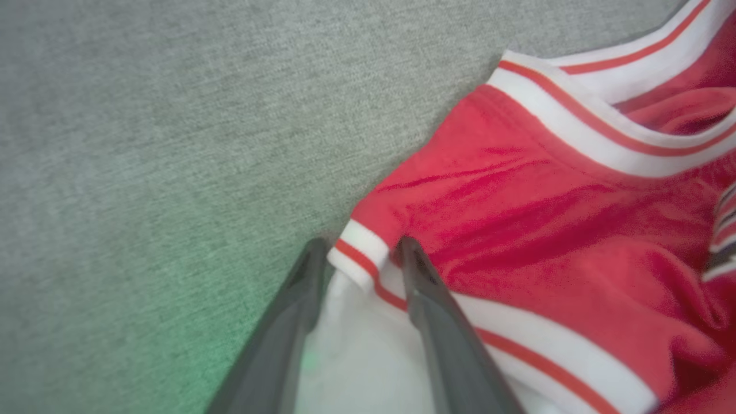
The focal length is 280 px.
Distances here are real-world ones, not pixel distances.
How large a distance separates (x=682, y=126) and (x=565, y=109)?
0.063 m

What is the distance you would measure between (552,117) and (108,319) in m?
0.170

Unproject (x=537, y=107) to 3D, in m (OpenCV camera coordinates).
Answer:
(0.064, -0.034, 0.104)

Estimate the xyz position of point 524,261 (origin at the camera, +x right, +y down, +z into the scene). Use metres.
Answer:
(0.060, 0.024, 0.108)

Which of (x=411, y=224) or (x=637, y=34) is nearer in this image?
(x=411, y=224)

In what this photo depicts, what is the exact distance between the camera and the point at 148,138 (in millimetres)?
90

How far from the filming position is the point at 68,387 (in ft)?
0.285

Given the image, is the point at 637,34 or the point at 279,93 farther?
the point at 637,34

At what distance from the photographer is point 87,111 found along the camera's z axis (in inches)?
3.42

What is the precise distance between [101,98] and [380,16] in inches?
3.88

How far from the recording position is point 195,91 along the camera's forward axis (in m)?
0.092

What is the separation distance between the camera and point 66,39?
0.086 metres

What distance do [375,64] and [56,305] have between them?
13.4 centimetres

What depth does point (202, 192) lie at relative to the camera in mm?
93

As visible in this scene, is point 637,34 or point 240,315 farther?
point 637,34

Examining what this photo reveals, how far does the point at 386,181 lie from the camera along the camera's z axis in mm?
98

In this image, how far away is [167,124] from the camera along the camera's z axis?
0.090m

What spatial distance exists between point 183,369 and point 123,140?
0.257 feet

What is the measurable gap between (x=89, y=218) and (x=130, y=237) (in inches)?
0.55

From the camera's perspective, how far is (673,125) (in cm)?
11.6

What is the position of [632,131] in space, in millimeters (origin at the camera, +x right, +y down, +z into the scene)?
(104, -26, 107)
